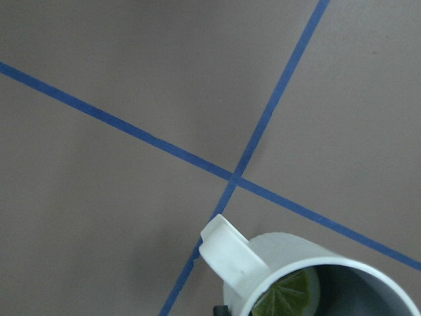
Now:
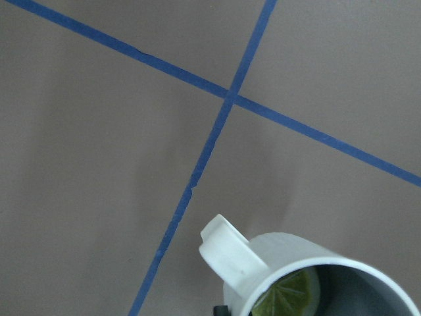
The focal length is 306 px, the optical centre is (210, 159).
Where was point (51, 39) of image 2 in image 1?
[72, 123]
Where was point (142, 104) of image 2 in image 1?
[152, 183]
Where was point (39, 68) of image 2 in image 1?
[59, 148]
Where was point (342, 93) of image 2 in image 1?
[336, 179]
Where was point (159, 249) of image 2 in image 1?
out of view
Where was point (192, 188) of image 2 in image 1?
[194, 260]
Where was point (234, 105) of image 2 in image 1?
[237, 186]
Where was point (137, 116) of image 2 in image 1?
[147, 193]
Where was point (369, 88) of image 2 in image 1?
[361, 176]
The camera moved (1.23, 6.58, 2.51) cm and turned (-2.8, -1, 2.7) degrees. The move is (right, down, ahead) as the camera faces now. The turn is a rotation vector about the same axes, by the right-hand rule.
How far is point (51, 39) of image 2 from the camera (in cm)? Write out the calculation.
In image 1: (72, 123)
Lens distortion: small
Corrected for the turn = (72, 123) rotated by (2.8, 1, -2.7) degrees = (76, 115)
Disparity in y = 115 - 39 = 76 px
Pixels from centre = 115 - 159 = -44 px
Depth = (focal length × move down - pixels from centre × move ahead) / disparity = (306 × 6.58 - (-44) × 2.51) / 76 = (2013.48 - (-110.44)) / 76 = 2123.92 / 76 = 27.9 cm
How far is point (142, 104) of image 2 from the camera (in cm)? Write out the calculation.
In image 1: (152, 183)
Lens distortion: small
Corrected for the turn = (152, 183) rotated by (2.8, 1, -2.7) degrees = (159, 171)
Disparity in y = 171 - 104 = 67 px
Pixels from centre = 171 - 159 = 12 px
Depth = (focal length × move down - pixels from centre × move ahead) / disparity = (306 × 6.58 - 12 × 2.51) / 67 = (2013.48 - 30.12) / 67 = 1983.36 / 67 = 29.6 cm
